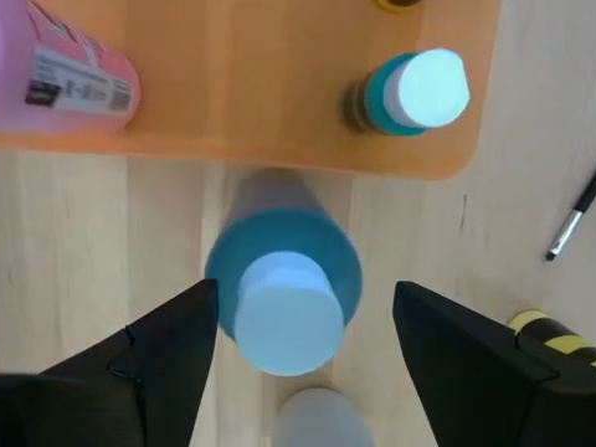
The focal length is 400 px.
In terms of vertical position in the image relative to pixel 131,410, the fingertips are further up.
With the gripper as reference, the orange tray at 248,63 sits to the left.
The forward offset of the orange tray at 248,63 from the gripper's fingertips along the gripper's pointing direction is 15.7 cm.
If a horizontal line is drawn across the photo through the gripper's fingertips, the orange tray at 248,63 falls above it.
